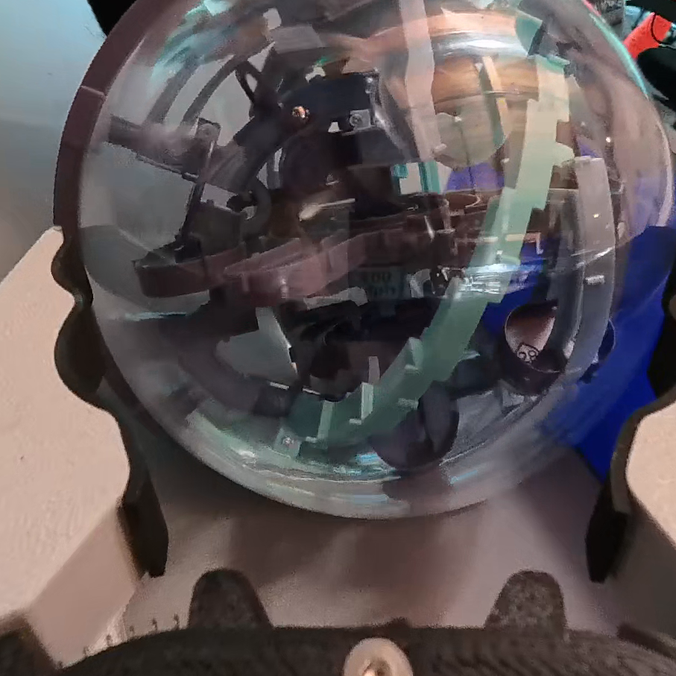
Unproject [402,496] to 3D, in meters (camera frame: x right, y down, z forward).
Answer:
(0.015, 0.034, 0.139)

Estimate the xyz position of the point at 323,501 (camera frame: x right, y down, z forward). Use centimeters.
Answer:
(-0.2, 3.5, 14.2)

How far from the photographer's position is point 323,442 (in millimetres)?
135

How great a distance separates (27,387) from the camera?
0.283 ft

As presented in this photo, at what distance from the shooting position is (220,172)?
12.7 centimetres

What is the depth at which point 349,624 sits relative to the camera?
179 millimetres

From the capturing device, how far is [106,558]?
0.07m

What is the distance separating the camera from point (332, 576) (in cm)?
18.6

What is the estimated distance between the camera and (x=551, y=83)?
11.9 centimetres

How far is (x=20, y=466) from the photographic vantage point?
0.252 feet

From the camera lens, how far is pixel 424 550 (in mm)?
200
